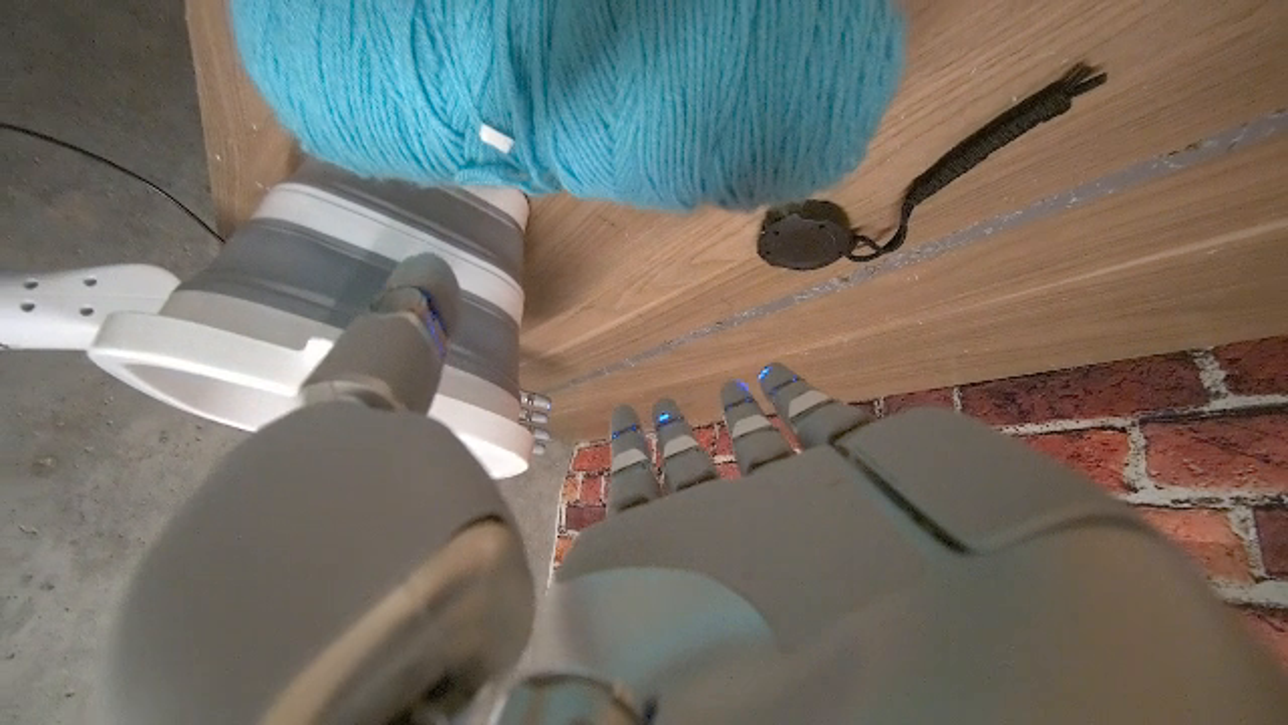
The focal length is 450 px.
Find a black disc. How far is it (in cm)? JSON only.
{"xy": [808, 238], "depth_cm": 32.9}
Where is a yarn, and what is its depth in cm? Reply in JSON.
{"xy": [584, 81], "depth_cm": 18.0}
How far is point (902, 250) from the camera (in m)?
0.357
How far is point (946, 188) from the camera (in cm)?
29.9
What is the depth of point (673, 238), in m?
0.386
